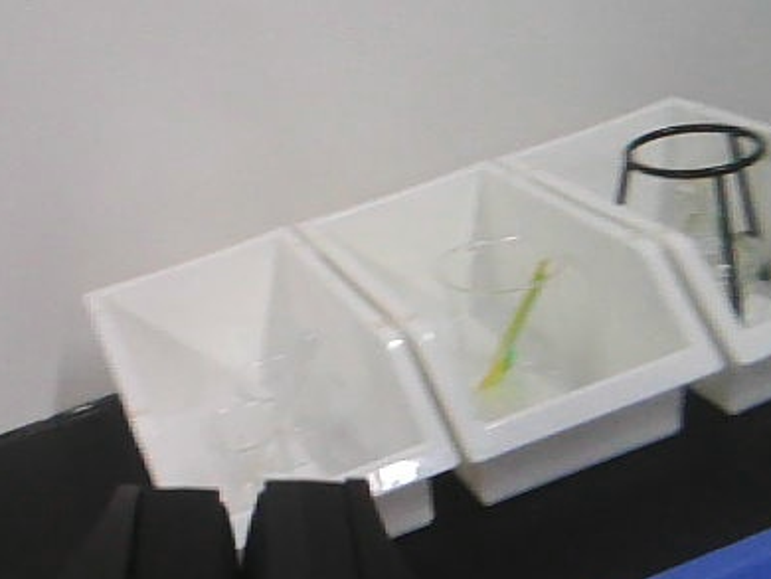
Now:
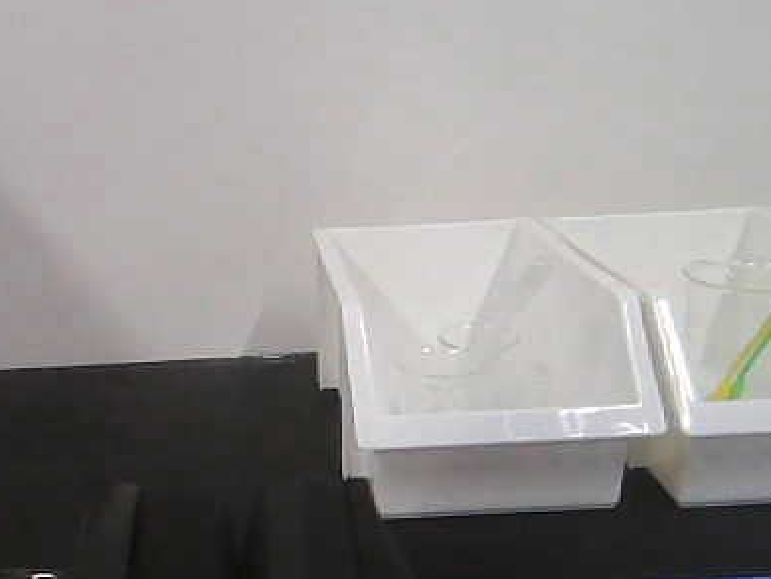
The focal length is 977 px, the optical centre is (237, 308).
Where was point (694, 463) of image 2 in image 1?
[491, 472]
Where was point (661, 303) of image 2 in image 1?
[424, 337]
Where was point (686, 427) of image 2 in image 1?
[475, 454]
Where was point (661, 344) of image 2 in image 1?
[433, 379]
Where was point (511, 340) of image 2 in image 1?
[303, 362]
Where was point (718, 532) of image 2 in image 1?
[517, 529]
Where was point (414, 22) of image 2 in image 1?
[131, 55]
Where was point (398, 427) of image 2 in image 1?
hidden
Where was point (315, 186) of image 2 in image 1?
[78, 237]
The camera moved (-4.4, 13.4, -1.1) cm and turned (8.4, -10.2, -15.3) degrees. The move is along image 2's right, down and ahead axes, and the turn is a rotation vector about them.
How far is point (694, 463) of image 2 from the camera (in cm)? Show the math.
In image 1: (491, 472)
Lens distortion: small
Without the rotation = (491, 472) rotated by (-8.4, 10.2, 15.3) degrees = (622, 732)
Parallax in y = 732 - 463 = 269 px
Pixels from centre = 732 - 308 = 424 px
Depth = (focal length · move down - pixels from centre · move ahead) / parallax = (977 · 13.4 - 424 · (-1.1)) / 269 = (13091.8 - (-466.4)) / 269 = 13558.2 / 269 = 50.4 cm
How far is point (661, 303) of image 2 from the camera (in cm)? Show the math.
In image 1: (424, 337)
Lens distortion: small
Without the rotation = (424, 337) rotated by (-8.4, 10.2, 15.3) degrees = (581, 562)
Parallax in y = 562 - 303 = 259 px
Pixels from centre = 562 - 308 = 254 px
Depth = (focal length · move down - pixels from centre · move ahead) / parallax = (977 · 13.4 - 254 · (-1.1)) / 259 = (13091.8 - (-279.4)) / 259 = 13371.2 / 259 = 51.6 cm
